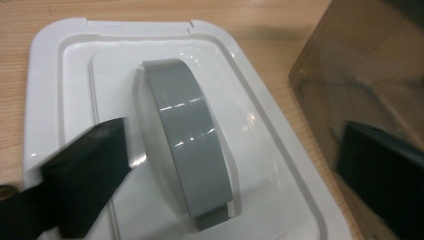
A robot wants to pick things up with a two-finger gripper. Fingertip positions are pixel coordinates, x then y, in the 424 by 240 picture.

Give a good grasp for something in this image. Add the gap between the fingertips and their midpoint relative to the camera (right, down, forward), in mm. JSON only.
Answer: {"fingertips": [[116, 150], [224, 121]], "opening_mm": 72, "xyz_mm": [-23, 9, 138]}

